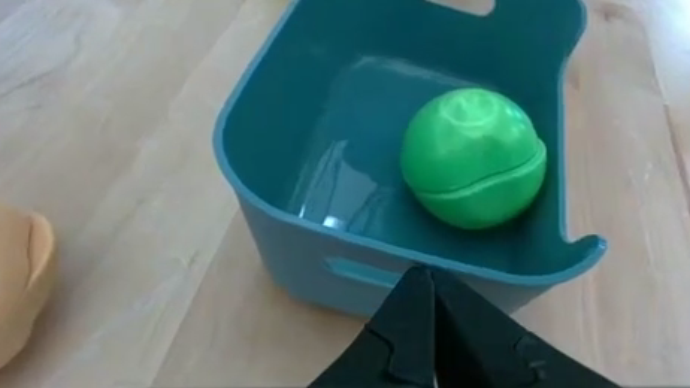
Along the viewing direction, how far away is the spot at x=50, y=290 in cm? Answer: 14.8 centimetres.
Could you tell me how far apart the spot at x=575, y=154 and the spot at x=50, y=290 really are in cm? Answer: 21.3 centimetres.
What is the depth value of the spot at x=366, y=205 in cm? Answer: 19.1 centimetres.
